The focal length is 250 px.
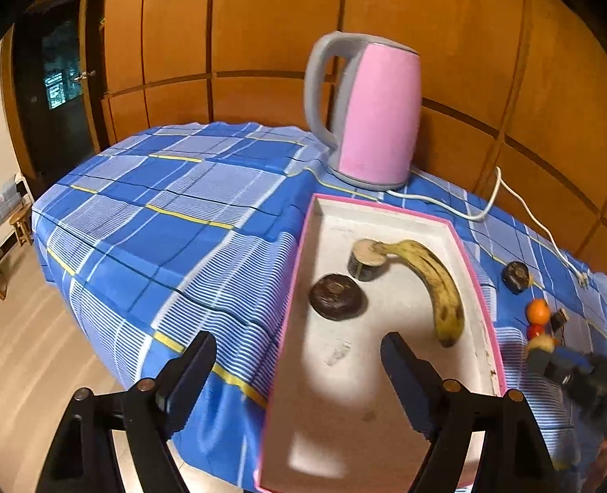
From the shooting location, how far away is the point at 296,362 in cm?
17.0

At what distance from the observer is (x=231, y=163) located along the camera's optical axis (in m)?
0.42

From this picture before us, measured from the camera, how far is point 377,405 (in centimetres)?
14.7

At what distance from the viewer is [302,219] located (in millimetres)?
273

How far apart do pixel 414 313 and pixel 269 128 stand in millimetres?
553

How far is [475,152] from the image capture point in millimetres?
409

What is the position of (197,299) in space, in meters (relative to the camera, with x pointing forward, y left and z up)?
(0.205, 0.095, -0.047)

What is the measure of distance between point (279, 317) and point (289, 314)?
17 mm

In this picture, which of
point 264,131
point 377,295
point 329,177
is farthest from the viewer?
point 264,131

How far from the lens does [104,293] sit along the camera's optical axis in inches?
7.80

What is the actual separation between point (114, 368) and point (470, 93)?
0.70 meters

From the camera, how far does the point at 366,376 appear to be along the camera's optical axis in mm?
165

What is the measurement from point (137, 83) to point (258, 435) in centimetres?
113.3

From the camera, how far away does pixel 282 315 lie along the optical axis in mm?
188

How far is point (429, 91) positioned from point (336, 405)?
543 millimetres

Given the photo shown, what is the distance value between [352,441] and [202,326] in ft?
0.48

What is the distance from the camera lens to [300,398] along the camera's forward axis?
0.15m

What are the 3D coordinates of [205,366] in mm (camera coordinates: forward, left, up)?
(89, 41, -50)

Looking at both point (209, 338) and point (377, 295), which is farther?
point (377, 295)

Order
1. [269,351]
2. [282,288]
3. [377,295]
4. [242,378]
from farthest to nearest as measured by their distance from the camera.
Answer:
1. [377,295]
2. [282,288]
3. [269,351]
4. [242,378]

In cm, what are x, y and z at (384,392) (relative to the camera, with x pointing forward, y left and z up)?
(15.5, -6.2, -10.8)

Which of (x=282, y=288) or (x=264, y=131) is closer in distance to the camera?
(x=282, y=288)
